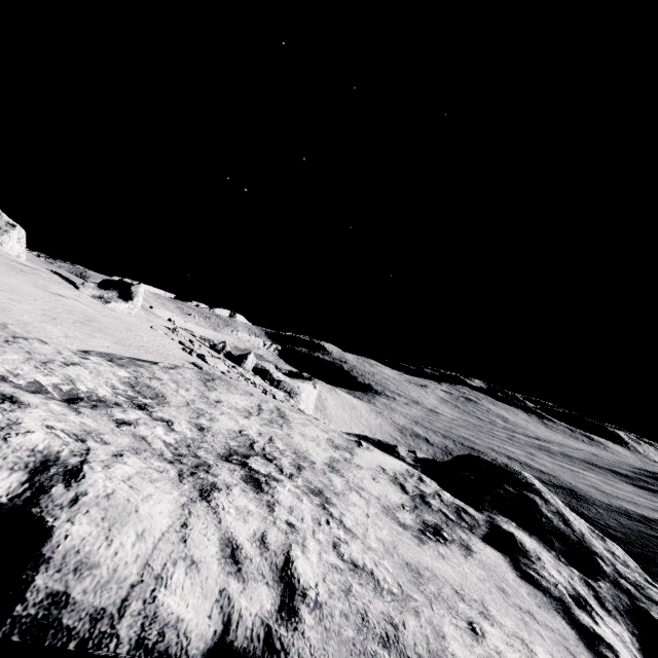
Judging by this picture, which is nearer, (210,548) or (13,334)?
(210,548)

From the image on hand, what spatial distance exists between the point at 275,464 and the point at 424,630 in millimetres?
3967

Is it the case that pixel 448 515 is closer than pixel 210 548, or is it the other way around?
pixel 210 548

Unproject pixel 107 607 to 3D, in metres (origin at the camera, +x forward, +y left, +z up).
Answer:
(2.87, 1.93, -2.42)

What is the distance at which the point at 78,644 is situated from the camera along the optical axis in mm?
2701

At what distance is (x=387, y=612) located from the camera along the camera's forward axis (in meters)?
4.54

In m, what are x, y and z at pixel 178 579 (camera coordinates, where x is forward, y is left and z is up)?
(3.26, 1.49, -2.48)

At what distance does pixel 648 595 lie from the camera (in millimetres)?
9328

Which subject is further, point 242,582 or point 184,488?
point 184,488

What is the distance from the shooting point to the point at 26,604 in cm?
264

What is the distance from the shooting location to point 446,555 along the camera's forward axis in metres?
7.22

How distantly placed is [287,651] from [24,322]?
10.6 metres

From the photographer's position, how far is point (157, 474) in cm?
435

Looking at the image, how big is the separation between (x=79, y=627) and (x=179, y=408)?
5568mm

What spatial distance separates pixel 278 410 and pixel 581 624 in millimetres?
9312

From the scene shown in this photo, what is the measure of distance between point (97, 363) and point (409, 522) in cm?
851

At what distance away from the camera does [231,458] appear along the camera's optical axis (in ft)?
22.7

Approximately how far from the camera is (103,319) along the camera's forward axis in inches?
627

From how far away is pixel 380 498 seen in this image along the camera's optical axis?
8523 millimetres

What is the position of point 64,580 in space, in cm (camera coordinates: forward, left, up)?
(280, 225, -214)

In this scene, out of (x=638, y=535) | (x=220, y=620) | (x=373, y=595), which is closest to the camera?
(x=220, y=620)

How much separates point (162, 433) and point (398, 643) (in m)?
4.78

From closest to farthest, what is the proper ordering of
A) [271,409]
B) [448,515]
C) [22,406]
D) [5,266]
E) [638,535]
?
[22,406] → [448,515] → [271,409] → [5,266] → [638,535]
